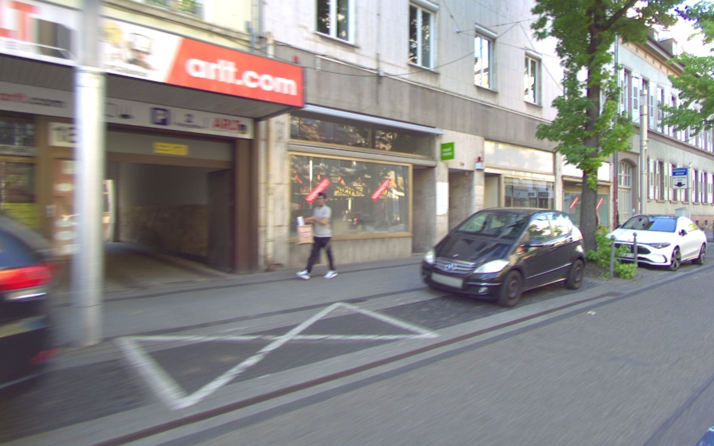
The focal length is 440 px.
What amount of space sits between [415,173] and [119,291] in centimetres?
931

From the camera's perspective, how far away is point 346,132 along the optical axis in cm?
1464

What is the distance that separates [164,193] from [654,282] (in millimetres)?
13178

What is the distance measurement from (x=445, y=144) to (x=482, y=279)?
23.4 ft

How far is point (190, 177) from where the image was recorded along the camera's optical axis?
472 inches

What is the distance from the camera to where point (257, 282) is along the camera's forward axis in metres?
8.54

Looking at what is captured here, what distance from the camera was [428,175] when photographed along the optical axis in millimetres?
13857

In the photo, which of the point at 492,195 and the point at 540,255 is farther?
the point at 492,195

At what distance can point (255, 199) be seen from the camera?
959cm

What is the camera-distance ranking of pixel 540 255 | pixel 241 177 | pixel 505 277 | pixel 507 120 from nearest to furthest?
pixel 505 277, pixel 540 255, pixel 241 177, pixel 507 120

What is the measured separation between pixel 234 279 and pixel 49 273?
5.83 metres

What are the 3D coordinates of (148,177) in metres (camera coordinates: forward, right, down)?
(15.04, -7.01, -1.49)

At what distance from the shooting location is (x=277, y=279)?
29.3ft

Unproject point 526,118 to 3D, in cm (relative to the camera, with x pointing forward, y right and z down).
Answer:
(1677, 651, -384)

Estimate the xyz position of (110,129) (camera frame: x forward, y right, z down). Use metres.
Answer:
(8.14, -4.48, -1.65)

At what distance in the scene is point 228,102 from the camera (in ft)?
27.1

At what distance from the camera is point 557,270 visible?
8525 millimetres

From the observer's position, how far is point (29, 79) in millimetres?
6940

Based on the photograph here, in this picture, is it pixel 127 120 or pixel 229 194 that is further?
pixel 229 194

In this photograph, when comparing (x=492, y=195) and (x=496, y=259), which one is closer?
(x=496, y=259)

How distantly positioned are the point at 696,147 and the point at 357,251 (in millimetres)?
33257

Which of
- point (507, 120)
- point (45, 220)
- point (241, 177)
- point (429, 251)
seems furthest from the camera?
point (507, 120)

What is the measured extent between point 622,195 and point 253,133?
22.3 m
